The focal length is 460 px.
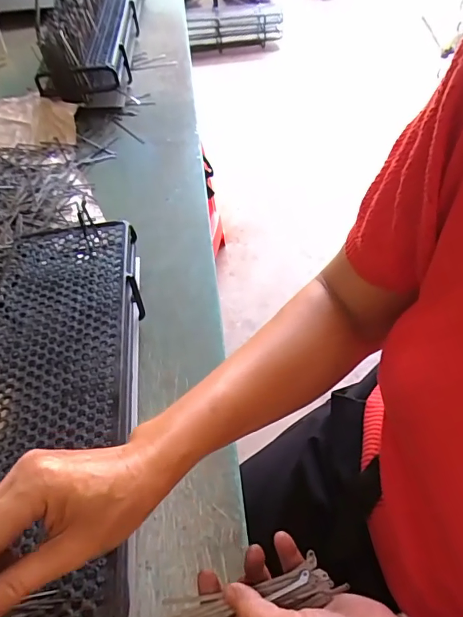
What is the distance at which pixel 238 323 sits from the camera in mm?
1322

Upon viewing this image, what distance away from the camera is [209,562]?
415mm

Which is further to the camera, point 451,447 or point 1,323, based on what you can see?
point 1,323

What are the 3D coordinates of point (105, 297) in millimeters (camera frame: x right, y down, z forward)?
(-164, -15, 591)

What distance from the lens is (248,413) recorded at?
34.1 centimetres

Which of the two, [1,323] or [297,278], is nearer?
[1,323]

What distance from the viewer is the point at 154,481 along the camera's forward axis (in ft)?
0.948

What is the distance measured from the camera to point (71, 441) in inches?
20.32

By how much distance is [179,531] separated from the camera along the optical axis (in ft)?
1.417

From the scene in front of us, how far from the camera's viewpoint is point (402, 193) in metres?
0.283

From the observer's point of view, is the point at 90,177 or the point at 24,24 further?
the point at 24,24

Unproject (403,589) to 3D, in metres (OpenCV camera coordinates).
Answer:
(0.140, 0.229, 0.376)

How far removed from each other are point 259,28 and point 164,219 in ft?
7.128

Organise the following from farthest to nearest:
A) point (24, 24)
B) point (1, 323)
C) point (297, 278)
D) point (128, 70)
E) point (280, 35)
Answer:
point (280, 35)
point (297, 278)
point (24, 24)
point (128, 70)
point (1, 323)

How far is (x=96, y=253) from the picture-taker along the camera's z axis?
22.10 inches

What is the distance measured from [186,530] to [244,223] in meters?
1.316

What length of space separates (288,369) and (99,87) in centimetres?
73.7

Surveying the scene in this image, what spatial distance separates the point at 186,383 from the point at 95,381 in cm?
11.7

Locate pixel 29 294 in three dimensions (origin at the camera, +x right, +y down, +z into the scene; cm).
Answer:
(-25.8, -1.9, 58.2)

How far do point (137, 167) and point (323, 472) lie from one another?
1.873ft

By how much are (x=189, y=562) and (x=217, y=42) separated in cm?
250.8

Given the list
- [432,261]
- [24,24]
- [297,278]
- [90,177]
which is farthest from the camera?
[297,278]

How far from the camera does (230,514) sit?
441 mm
